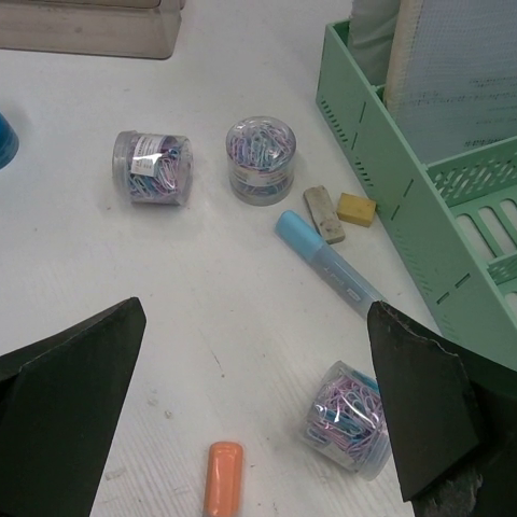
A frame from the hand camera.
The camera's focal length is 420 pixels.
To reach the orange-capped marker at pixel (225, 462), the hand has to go left.
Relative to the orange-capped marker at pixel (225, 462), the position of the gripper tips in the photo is higher.
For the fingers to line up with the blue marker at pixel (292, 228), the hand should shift 2.2 cm to the right.
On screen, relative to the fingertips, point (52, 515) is lower.
